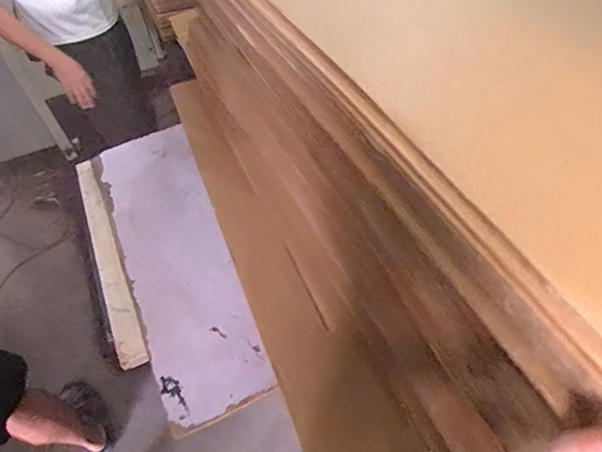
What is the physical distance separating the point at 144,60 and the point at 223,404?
1.66m

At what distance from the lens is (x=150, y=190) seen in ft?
3.49

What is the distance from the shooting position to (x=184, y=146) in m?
1.14

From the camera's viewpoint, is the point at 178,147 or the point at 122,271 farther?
the point at 178,147

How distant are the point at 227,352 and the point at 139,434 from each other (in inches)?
33.04

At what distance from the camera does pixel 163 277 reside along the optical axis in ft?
3.07

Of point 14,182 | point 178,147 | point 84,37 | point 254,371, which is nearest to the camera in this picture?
point 254,371

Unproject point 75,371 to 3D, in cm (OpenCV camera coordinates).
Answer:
(-80.2, 51.7, 159.0)

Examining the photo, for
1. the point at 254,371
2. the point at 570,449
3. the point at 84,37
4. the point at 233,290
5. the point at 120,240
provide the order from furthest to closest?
the point at 84,37 → the point at 120,240 → the point at 233,290 → the point at 254,371 → the point at 570,449

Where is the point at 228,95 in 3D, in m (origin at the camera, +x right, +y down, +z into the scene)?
(-0.156, -0.280, 0.956)

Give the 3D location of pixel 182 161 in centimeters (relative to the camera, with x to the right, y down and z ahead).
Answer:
(-29.6, -16.2, 111.8)

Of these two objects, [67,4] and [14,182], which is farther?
[14,182]

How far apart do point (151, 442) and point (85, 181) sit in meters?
0.87

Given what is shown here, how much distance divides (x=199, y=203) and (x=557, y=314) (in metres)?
0.92

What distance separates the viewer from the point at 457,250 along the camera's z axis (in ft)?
0.76

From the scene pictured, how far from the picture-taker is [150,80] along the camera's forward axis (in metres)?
1.96

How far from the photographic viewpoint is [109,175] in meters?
1.10

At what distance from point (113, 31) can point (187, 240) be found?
0.82m

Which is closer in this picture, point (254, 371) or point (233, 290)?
point (254, 371)

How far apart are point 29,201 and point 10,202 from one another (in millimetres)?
88

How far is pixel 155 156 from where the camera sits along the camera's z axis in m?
1.14

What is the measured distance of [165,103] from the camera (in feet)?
6.84

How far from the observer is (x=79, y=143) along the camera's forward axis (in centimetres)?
207.9
